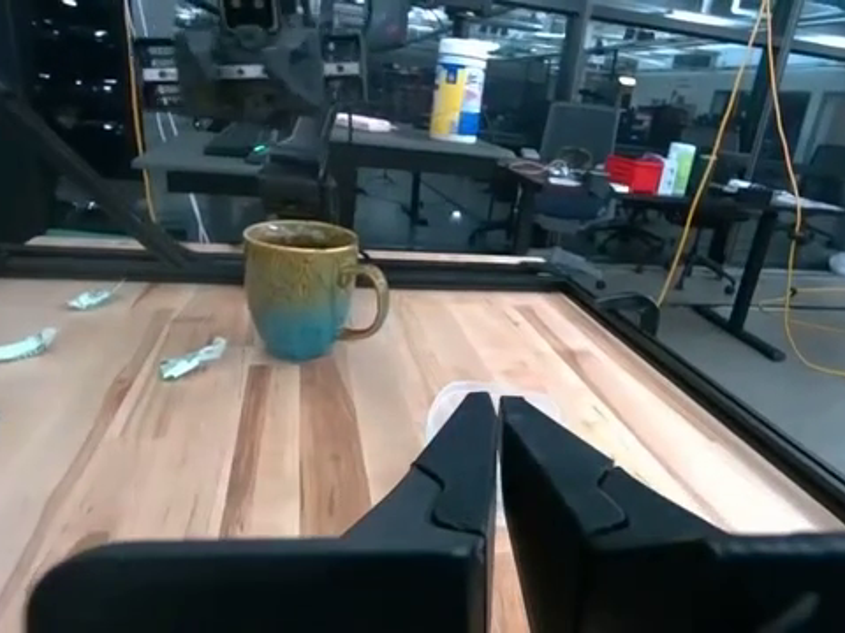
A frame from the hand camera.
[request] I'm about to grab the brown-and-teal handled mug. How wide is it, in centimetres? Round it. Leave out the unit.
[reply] 12
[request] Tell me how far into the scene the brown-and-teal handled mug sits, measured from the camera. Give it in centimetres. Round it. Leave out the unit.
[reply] 48
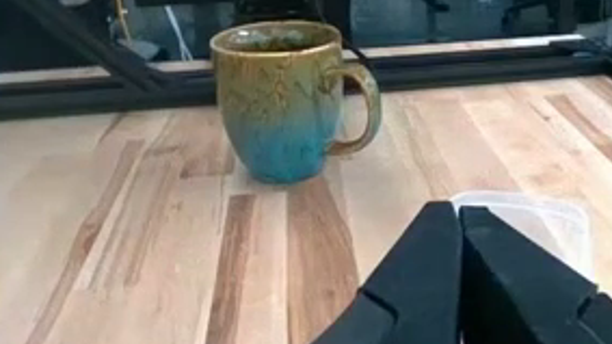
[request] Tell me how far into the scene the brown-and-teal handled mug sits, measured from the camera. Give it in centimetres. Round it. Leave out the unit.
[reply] 50
